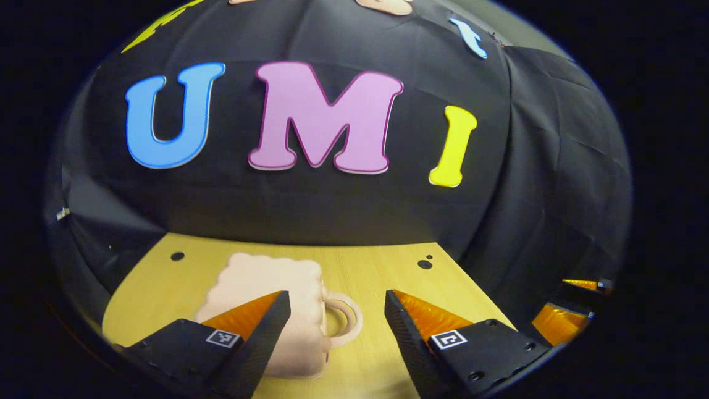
Euclidean the yellow table at (389, 274)–the point at (398, 205):
0.248 m
additional distance the point at (398, 205) beyond the point at (378, 75):
0.216 m
the yellow table at (389, 274) observed depth:
0.583 m
the point at (360, 244) distance to camera:
0.700 m
depth of the point at (456, 271):
0.614 m
farther item, the point at (494, 229) vs the point at (325, 180):
The point at (494, 229)
depth to the point at (361, 221):
0.623 m
Distance (the point at (360, 244), the point at (325, 180)):
0.323 m
